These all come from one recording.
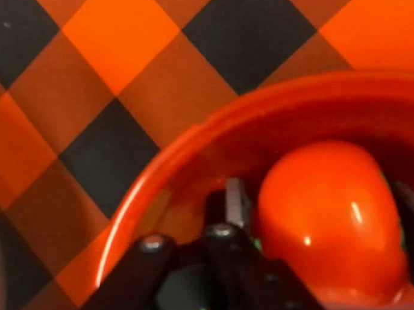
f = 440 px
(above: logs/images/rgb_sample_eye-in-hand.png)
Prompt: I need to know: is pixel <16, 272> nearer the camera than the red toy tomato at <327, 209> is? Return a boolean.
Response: false

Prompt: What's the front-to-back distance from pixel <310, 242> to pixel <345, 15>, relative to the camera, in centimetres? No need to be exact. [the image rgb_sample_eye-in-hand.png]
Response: 3

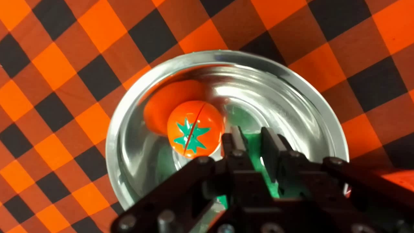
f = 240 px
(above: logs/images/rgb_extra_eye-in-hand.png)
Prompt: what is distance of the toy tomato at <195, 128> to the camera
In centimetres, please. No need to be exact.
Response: 22

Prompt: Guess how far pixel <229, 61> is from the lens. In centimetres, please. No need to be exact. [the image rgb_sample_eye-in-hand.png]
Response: 18

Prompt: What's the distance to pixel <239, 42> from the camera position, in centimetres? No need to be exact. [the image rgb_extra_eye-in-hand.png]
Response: 23

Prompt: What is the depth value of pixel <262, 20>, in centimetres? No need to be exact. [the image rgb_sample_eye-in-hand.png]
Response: 17

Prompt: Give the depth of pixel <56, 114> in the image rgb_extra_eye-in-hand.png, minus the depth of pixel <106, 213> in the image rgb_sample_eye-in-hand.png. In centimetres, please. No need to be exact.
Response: 10

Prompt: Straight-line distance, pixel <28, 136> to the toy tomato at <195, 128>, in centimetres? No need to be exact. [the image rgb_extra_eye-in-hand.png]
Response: 24

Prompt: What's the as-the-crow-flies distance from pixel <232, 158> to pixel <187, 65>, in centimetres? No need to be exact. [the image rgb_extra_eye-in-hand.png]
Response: 9

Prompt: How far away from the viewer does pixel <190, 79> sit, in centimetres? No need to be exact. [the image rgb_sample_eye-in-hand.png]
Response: 18

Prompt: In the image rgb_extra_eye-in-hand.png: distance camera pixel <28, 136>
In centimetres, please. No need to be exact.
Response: 31

